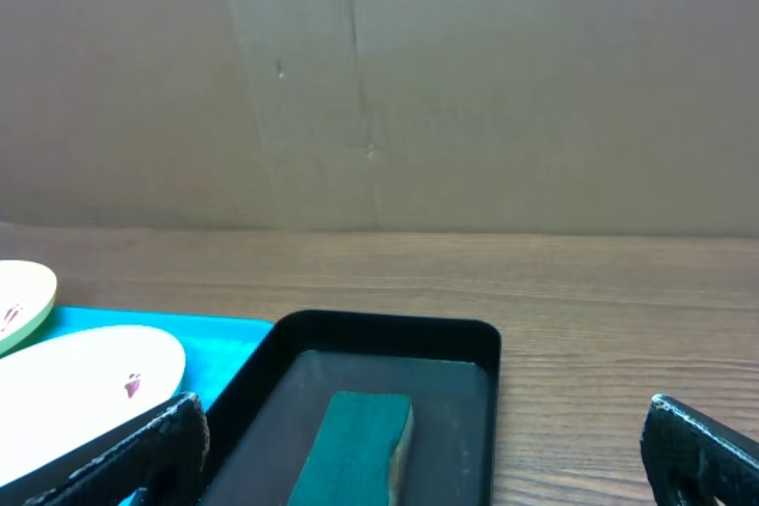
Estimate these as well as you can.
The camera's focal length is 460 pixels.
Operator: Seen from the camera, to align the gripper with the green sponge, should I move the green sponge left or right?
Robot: right
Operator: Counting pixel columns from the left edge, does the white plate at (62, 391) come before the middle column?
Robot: yes
